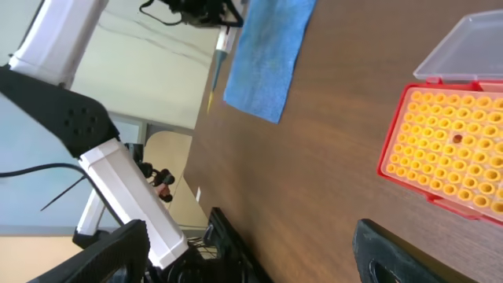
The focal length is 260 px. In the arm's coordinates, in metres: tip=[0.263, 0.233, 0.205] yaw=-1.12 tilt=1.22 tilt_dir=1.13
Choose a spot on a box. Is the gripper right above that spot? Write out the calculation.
Box: pixel (448, 149)
Where the gripper would land: (491, 233)
Offset right in the image: about 0.006 m (measured parallel to the ground, though from here the point appears left of the landing spot)
Offset up in the image: about 0.057 m
Image right, in the arm's axes = (cos(yaw), sin(yaw)) = (cos(-1.12), sin(-1.12)) = (0.436, -0.900)
Image up, in the arm's axes = (-sin(yaw), cos(yaw)) = (0.900, 0.436)
Move = offset right * image right + offset up * image up = 0.006 * (0.436, -0.900) + 0.057 * (0.900, 0.436) = (0.054, 0.019) m
Goal = tip + move = (0.263, 0.233) + (0.054, 0.019) = (0.317, 0.252) m
Length of the move = sqrt(0.054^2 + 0.019^2) = 0.057 m
Lined up (within 0.02 m)? 0.057 >= 0.02, so no
